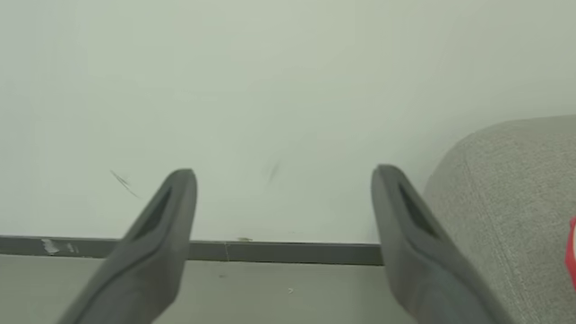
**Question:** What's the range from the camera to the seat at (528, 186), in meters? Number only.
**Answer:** 0.373

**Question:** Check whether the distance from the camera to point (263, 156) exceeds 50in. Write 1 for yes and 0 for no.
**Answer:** 0

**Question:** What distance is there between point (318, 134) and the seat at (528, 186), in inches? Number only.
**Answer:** 9.2

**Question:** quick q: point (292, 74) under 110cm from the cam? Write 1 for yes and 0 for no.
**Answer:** 1

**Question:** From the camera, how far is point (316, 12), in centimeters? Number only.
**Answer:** 46.8

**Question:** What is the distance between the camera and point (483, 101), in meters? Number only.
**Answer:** 0.500

